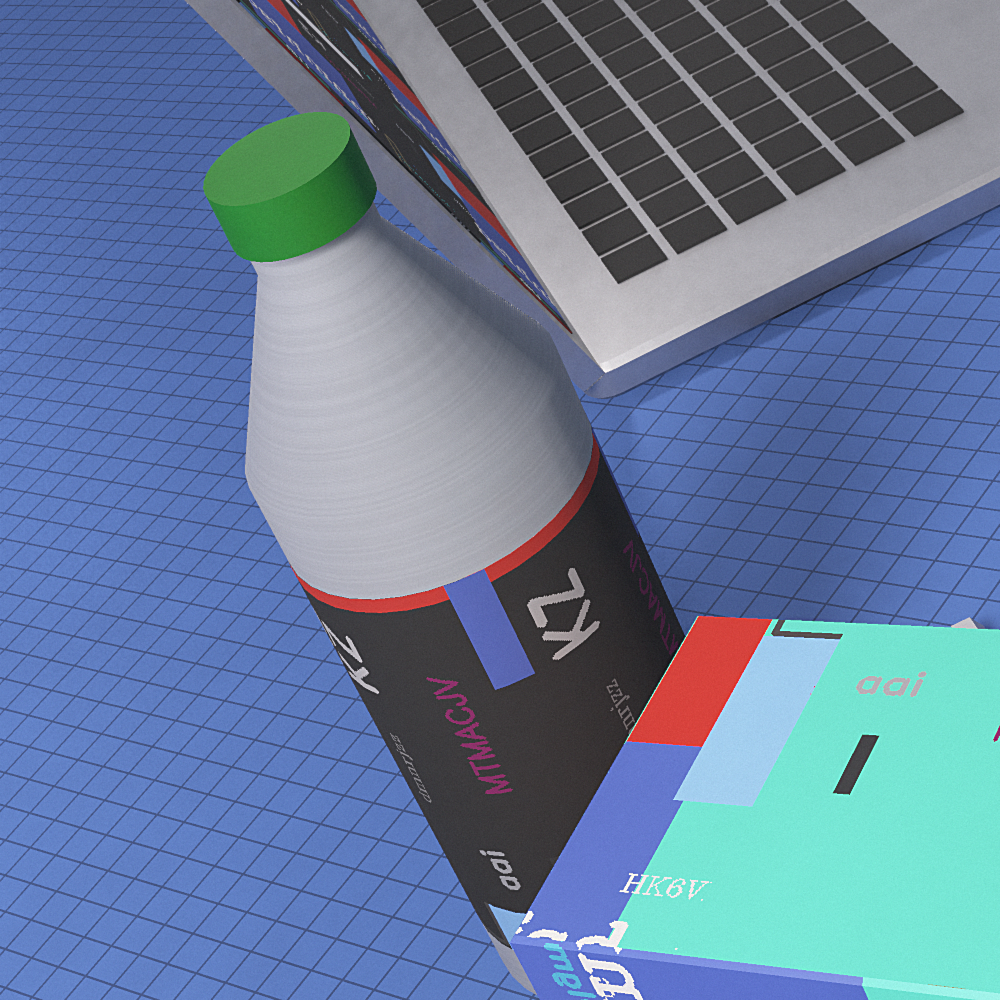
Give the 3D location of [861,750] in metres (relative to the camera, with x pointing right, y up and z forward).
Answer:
(0.050, -0.035, 0.412)

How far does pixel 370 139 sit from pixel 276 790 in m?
0.168

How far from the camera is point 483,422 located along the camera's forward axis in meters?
0.564

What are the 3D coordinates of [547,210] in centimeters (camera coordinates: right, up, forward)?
(1.4, 8.7, 89.7)

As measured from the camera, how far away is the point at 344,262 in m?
0.557

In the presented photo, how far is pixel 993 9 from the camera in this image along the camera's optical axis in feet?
2.925

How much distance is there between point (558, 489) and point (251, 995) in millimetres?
175

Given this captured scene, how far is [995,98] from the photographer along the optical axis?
85.1 centimetres

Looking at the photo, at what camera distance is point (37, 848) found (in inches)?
30.04

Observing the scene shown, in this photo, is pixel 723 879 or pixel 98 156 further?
pixel 98 156

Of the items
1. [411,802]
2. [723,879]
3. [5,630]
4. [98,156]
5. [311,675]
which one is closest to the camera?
[723,879]

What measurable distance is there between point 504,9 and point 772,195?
19.3 centimetres

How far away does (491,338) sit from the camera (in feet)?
1.873

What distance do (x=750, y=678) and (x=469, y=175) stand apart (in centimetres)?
50.7

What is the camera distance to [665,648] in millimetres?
612

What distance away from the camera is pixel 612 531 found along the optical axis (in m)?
0.594

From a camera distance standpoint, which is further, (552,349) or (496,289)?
(496,289)
